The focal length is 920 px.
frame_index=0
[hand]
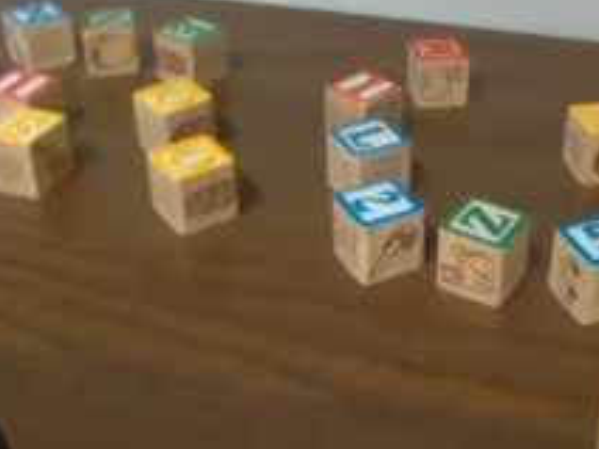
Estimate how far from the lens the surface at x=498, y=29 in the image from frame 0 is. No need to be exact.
60 centimeters

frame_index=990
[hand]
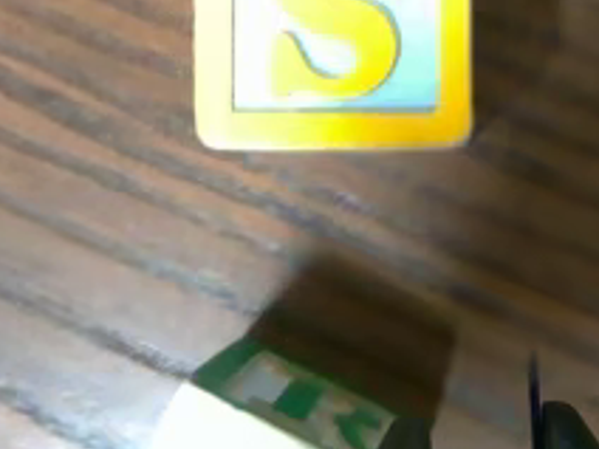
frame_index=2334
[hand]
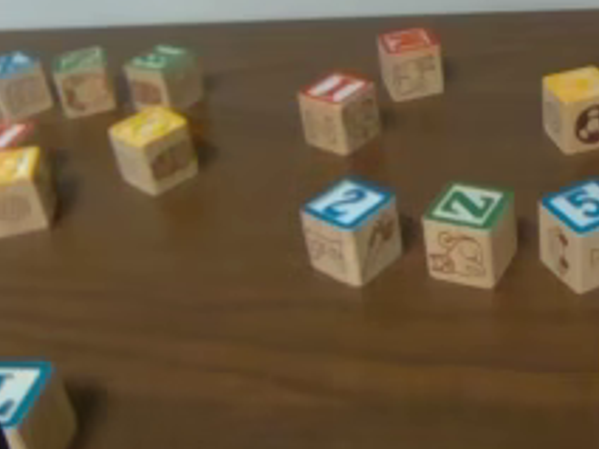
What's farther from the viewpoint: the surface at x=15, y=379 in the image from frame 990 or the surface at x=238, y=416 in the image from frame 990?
the surface at x=15, y=379 in the image from frame 990

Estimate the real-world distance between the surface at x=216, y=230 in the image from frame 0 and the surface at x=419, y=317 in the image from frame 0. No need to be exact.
11 centimeters

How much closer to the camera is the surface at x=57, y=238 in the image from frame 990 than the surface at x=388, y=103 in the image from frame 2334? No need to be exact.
38 centimeters

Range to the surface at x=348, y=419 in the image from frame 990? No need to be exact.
12 centimeters

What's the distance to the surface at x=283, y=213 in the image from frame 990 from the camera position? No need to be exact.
13 centimeters

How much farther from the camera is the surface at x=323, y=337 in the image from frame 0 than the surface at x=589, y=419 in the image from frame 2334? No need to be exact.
6 centimeters

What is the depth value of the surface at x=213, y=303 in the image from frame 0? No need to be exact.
39 centimeters

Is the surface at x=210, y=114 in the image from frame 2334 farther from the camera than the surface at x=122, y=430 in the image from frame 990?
yes

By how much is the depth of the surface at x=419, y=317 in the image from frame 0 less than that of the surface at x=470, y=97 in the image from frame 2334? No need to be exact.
13 centimeters

